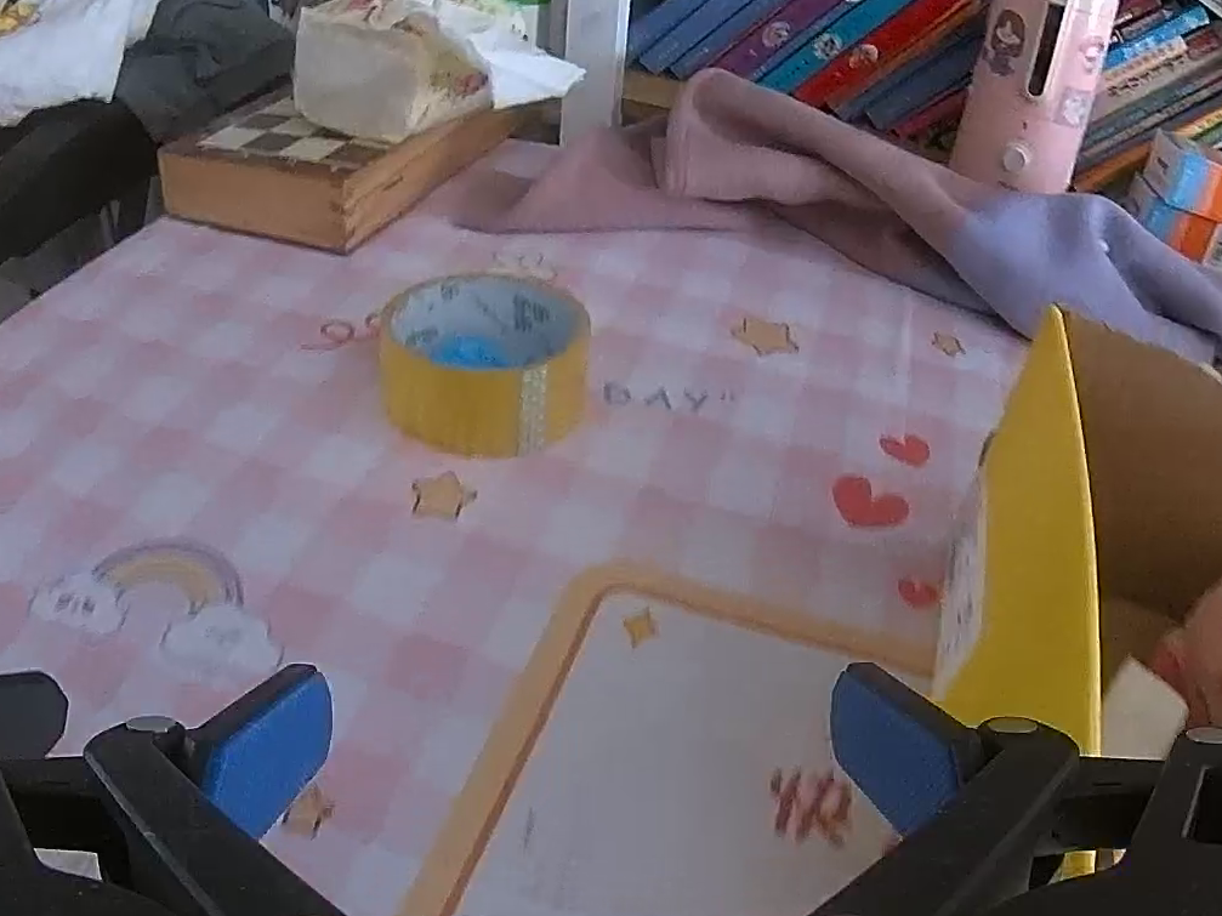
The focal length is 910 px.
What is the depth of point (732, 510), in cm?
36.8
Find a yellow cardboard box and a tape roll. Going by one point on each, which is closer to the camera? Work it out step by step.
Yellow cardboard box: pixel (1129, 477), depth ≈ 30.2 cm
Tape roll: pixel (469, 373), depth ≈ 35.7 cm
Comparison: 30.2 < 35.7
Answer: yellow cardboard box
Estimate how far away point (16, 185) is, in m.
0.54
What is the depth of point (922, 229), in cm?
49.1
